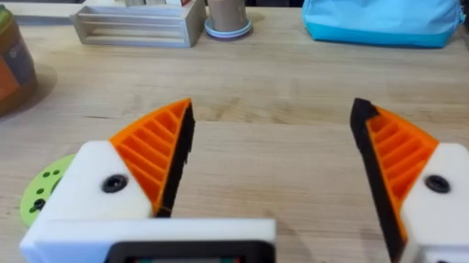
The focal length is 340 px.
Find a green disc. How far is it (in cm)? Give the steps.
Pixel: (40, 188)
Opposite edges: (21, 218), (59, 159)
Span in pixels = √((59 - 21)² + (218 - 159)²) = 70 px
Physical span ≈ 6.2 cm
Depth = focal length · physical span / span in pixels = 340 · 6.2 / 70 = 30.1 cm
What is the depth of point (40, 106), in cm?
43.1
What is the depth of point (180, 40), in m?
0.53
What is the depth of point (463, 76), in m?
0.47
